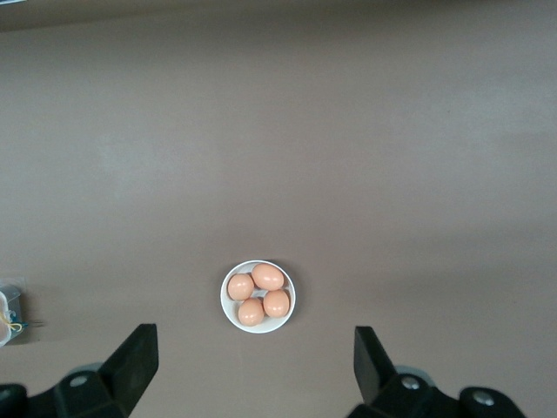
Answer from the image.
Are the camera and the spot at pixel (x=426, y=37) separated by more than 42 centimeters?

yep

Tell me the distance from the viewpoint to the spot at pixel (x=201, y=245).

57.1 centimeters

Not the pixel distance, the real one: how far is the spot at pixel (x=131, y=162) from the spot at pixel (x=447, y=64)?

53.8 centimeters

Find the depth of the spot at pixel (x=163, y=279).

57.9 centimeters

Where along the depth axis is the spot at pixel (x=447, y=64), counting from the camera?

52.9 centimeters

Work out how far the spot at pixel (x=535, y=157) is from the camera's viewpoint.

53.2 centimeters

In this photo, does the spot at pixel (x=131, y=162) lie less than 90 centimeters from the point the shot was taken from?

yep

